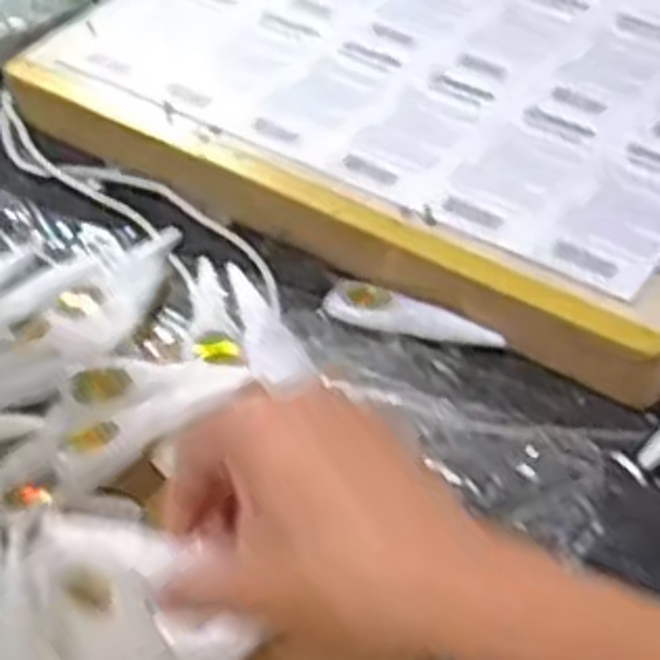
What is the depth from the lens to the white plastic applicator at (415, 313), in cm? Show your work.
Edge pixels: (326, 294), (505, 350)
Actual span across the view ≈ 9.1 cm
Span in the image = √((505 − 326)² + (350 − 294)²) = 188 px
Focal length ≈ 1230 px
Depth = focal length × actual span ÷ span in the image = 1230 × 9.1 ÷ 188 = 59.5 cm
